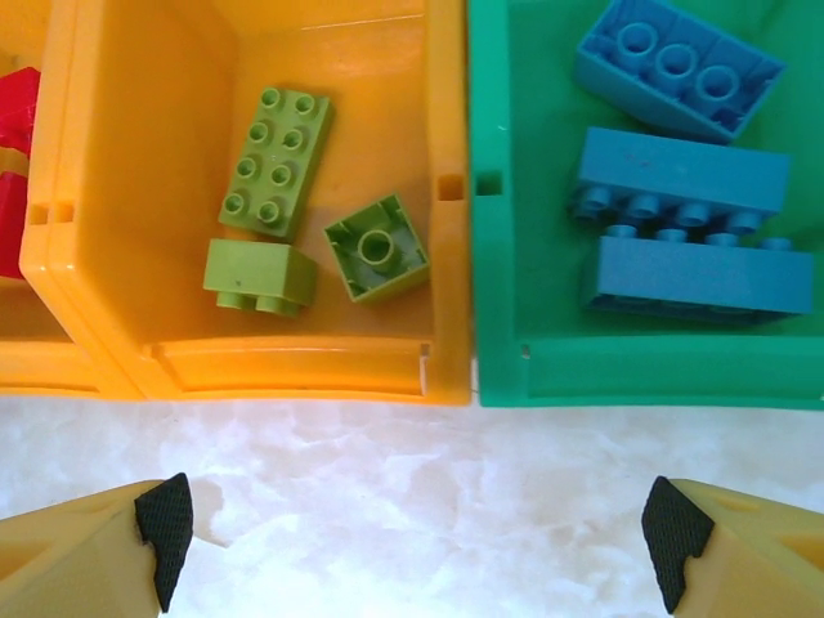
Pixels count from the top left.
(1) For a person facing the camera, which one is on their left, the blue brick at column 693, row 83 or the red lego at column 13, row 183?
(a) the blue brick
(b) the red lego
Solution: (a)
(2) Starting from the middle of the photo, should the arm slide left or right to avoid the blue brick at column 693, row 83?
(a) left
(b) right
Solution: (a)
(3) Working up from the photo's lower edge, would the red lego at column 13, row 183 be met sooner than the blue brick at column 693, row 83?
(a) yes
(b) no
Solution: (a)
